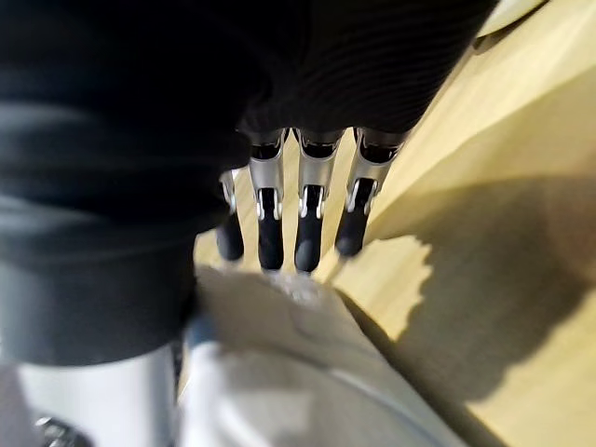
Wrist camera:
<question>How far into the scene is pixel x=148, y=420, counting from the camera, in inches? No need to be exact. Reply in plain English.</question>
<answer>Measured from the camera, pixel x=148, y=420 is 3 in away.</answer>
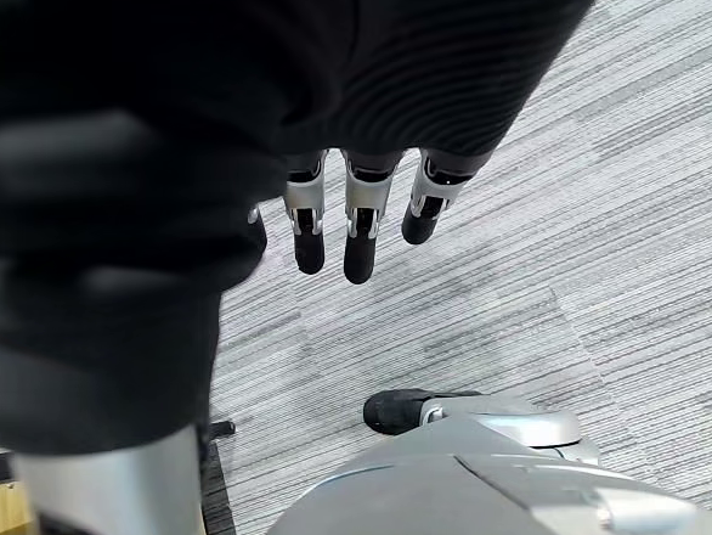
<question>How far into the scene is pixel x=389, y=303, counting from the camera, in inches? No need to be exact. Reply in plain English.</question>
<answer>Measured from the camera, pixel x=389, y=303 is 23 in away.</answer>
